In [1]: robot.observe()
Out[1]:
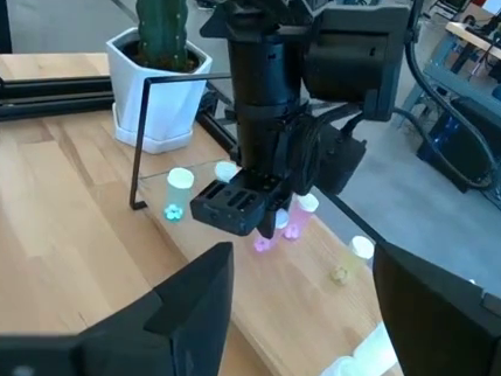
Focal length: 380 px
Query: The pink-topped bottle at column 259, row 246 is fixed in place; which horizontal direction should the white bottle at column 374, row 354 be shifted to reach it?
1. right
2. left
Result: 2. left
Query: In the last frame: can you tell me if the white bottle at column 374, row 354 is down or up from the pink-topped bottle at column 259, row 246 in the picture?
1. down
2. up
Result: 1. down
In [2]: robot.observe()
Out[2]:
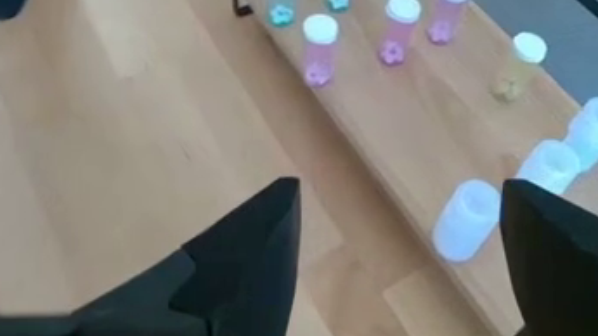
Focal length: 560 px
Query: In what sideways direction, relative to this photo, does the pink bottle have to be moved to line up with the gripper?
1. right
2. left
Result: 1. right
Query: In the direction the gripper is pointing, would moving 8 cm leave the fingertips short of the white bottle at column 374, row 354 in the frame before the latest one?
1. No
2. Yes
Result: 2. Yes
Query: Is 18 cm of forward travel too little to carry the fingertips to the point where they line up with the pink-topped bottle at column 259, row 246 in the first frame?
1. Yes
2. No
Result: 1. Yes
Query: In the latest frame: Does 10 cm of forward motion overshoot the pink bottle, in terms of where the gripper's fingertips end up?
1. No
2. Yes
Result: 1. No
